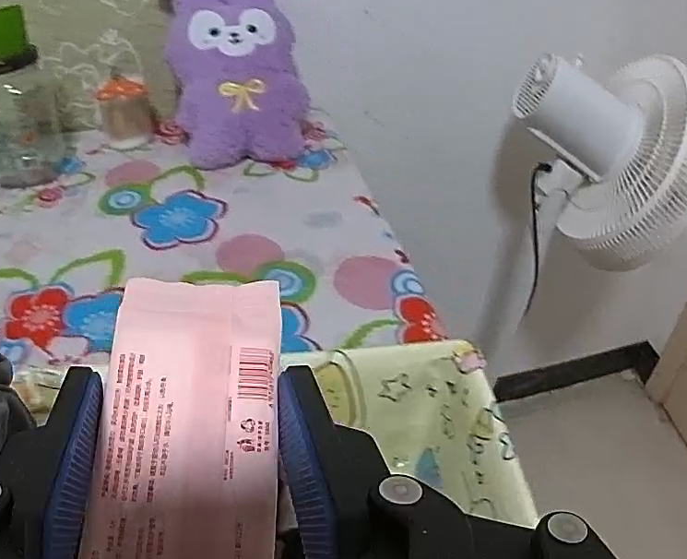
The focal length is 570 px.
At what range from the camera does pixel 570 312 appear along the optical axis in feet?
3.731

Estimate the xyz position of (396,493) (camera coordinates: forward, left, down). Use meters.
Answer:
(0.083, -0.009, 0.032)

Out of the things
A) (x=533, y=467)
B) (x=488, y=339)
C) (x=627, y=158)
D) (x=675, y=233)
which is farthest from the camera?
(x=533, y=467)

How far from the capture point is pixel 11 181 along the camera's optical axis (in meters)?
0.506

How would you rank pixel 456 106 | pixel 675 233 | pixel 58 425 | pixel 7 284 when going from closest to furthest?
pixel 58 425, pixel 7 284, pixel 675 233, pixel 456 106

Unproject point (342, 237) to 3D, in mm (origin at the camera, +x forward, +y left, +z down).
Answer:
(470, 1, -34)

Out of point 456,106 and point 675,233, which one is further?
point 456,106

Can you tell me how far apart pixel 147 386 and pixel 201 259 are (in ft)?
1.086

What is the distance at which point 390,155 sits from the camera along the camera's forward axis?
2.541 feet

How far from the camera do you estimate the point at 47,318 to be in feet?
1.206

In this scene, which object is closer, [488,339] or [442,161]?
[442,161]

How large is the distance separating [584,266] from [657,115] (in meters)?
0.494

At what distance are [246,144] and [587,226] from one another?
43.0 centimetres

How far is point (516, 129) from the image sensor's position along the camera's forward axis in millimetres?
806

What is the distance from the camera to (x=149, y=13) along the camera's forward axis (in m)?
0.576

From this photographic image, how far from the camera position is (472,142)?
2.622 ft

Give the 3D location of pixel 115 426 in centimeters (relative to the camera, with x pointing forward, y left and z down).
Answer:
(10.8, 4.5, 3.1)

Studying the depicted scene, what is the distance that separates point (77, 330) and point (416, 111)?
1.786 ft

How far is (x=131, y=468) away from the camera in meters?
0.104

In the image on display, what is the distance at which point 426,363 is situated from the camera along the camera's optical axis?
238 mm

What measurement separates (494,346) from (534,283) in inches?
6.11

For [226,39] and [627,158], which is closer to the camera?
[226,39]

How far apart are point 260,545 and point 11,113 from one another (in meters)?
0.518
